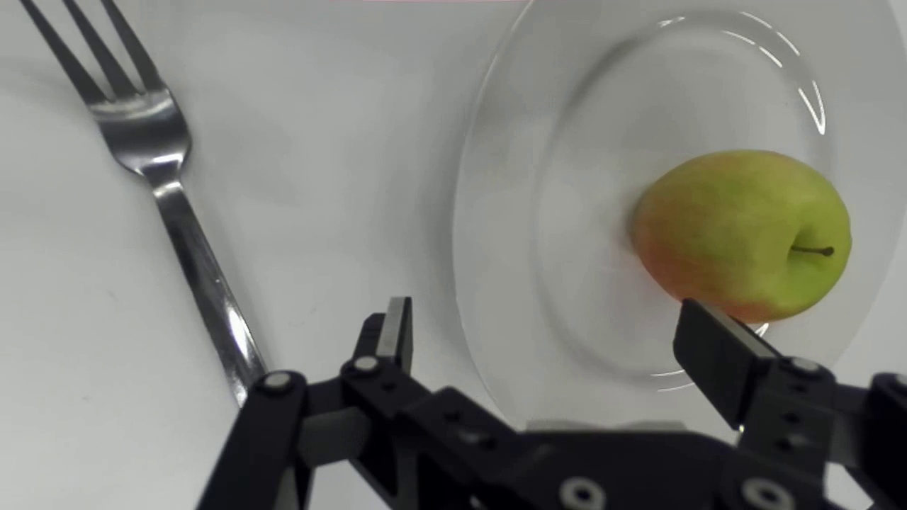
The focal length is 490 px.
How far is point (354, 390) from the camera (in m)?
0.107
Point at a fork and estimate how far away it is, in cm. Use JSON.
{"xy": [139, 119], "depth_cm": 16.1}
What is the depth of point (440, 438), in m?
0.084
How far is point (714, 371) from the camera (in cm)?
13.6
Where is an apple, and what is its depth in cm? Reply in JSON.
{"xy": [741, 220], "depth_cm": 17.6}
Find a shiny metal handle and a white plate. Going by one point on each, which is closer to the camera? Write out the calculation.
Shiny metal handle: at (224, 323), depth ≈ 18.3 cm
White plate: at (638, 83), depth ≈ 21.5 cm
Comparison: 18.3 < 21.5
Closer: shiny metal handle
